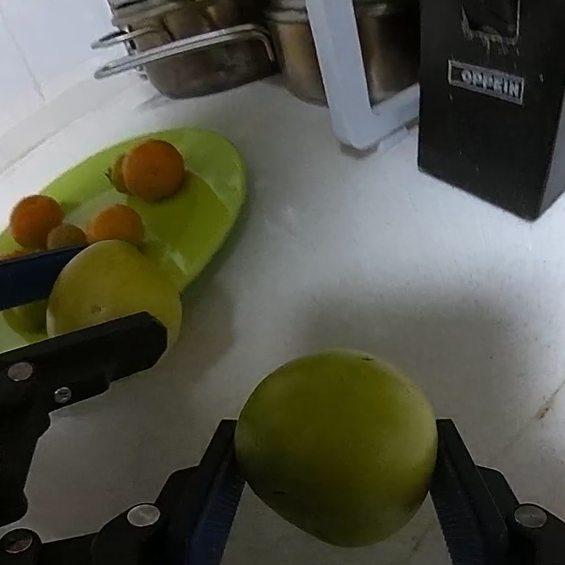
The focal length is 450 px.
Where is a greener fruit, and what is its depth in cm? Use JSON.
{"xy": [335, 433], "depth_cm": 8.9}
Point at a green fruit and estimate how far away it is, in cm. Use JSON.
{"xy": [28, 318], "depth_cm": 21.3}
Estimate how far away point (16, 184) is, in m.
0.387
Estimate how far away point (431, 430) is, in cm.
9.9
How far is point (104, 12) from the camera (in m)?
0.413
